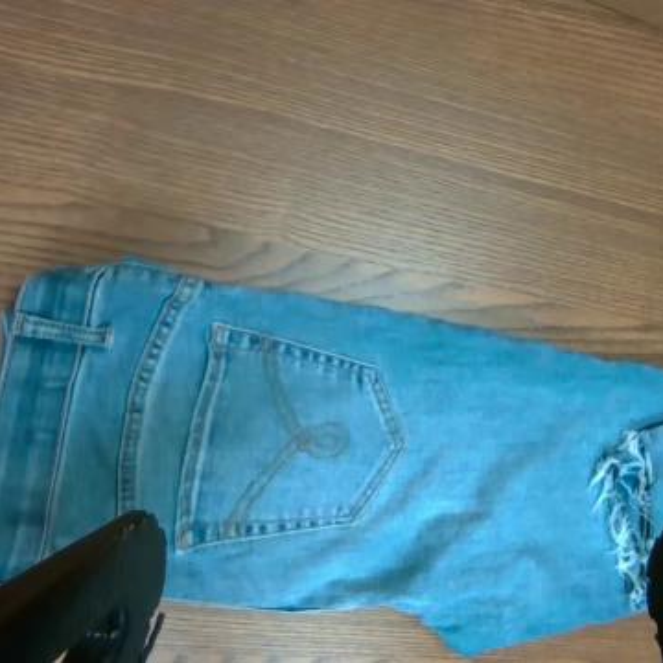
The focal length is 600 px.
Prompt: To crop this photo so the back pocket at pixel (295, 442) stays in but the denim at pixel (431, 468) is cut off, which side should I trim from, left or right?
Response: right

Prompt: If this camera image were flipped horizontally once, which side of the back pocket at pixel (295, 442) would the denim at pixel (431, 468) be on: left or right?
Response: left

